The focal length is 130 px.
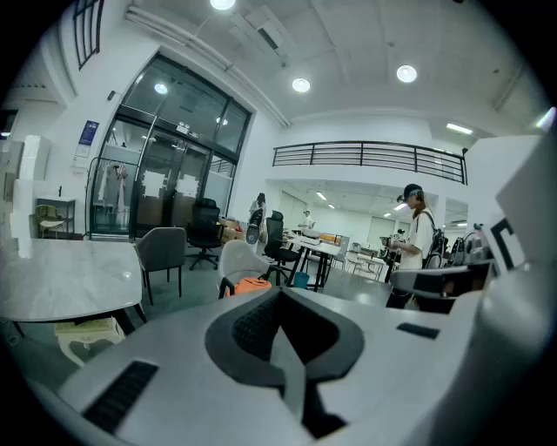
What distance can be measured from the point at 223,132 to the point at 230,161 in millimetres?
923

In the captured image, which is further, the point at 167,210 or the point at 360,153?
the point at 360,153

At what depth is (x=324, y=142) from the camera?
3670 millimetres

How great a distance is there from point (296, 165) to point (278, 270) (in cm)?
386.9

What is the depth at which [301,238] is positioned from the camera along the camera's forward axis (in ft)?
6.325

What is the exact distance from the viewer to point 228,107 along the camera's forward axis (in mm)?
3222

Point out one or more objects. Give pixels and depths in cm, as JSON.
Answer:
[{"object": "bag", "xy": [254, 283], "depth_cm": 99.4}]

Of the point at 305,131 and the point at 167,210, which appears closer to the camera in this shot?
the point at 167,210

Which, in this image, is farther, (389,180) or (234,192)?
(234,192)

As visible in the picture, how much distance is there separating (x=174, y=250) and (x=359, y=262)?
304.0 cm

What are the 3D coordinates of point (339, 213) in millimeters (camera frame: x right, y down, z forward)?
(2887, -429, 5729)

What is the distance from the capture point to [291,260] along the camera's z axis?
2085mm

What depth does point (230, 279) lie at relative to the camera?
104.8 cm

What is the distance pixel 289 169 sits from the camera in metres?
4.259

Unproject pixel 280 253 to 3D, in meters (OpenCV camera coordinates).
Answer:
(0.058, 0.515, 2.163)

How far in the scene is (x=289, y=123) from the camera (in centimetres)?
443.5

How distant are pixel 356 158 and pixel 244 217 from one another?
3.856m

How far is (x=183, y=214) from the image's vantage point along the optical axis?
2.952m
